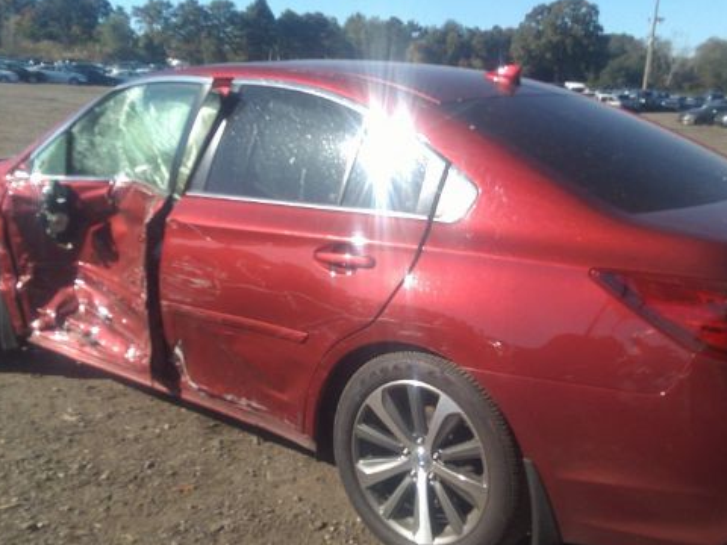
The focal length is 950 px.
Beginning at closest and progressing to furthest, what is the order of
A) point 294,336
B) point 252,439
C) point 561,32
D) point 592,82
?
point 294,336 < point 252,439 < point 561,32 < point 592,82

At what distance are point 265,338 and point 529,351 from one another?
3.64 feet

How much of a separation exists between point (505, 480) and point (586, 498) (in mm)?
253

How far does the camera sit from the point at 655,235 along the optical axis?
2685 mm

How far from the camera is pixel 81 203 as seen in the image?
426 cm

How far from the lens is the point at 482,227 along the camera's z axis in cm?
296

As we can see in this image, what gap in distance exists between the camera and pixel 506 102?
3596mm

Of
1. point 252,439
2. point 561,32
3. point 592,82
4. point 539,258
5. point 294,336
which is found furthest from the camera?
point 592,82

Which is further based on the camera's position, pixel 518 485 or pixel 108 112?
pixel 108 112

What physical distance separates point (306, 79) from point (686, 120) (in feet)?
152

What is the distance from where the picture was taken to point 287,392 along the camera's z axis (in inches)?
137

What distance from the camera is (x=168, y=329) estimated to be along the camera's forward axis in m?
3.88

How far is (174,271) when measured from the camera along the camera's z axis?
149 inches

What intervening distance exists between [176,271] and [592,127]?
171 centimetres

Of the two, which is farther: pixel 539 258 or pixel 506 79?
pixel 506 79

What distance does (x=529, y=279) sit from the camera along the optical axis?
279 cm

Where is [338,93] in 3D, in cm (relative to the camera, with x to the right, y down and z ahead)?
(-9, -67, 354)

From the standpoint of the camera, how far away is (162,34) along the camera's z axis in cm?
6229

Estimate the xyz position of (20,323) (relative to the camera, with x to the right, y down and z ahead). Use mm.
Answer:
(-1660, 246, 4620)

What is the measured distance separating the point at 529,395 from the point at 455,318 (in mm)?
328

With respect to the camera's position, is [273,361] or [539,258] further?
[273,361]

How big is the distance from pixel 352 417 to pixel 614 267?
107 cm

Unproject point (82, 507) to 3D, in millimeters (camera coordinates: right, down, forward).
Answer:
(-1040, 872, 3520)
